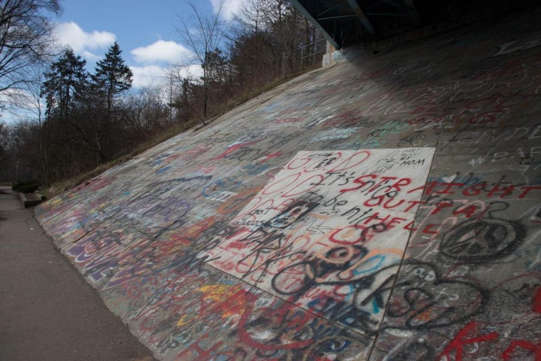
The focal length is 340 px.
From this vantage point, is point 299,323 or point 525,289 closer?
point 525,289

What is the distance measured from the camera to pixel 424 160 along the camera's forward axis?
5.00 m

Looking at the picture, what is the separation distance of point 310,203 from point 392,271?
2017mm

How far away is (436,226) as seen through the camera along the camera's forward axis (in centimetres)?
360

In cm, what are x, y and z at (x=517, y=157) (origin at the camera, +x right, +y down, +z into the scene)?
(304, -28, 420)

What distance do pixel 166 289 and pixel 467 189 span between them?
13.1 ft

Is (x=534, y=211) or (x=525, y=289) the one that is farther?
(x=534, y=211)

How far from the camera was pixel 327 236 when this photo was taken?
4.15 m

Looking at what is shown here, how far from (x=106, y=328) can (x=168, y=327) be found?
3.38ft

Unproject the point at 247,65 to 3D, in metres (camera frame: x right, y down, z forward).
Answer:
(-1.75, -8.72, 25.89)

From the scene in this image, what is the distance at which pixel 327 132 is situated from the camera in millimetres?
7859

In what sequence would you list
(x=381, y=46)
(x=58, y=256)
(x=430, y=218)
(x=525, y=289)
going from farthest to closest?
(x=381, y=46) > (x=58, y=256) > (x=430, y=218) > (x=525, y=289)

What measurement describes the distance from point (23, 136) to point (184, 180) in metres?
46.7

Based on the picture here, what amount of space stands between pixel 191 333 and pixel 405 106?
6.39 metres

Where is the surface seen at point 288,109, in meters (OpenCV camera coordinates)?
(0.60, -2.40, 11.52)

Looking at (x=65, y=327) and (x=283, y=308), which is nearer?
(x=283, y=308)

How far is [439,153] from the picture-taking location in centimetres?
502

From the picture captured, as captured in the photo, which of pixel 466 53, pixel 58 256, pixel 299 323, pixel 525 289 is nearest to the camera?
pixel 525 289

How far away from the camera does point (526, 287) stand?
8.39ft

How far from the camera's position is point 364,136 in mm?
6727

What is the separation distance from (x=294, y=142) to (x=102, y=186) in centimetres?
863

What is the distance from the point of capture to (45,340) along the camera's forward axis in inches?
161

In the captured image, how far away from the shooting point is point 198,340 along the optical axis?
3521mm
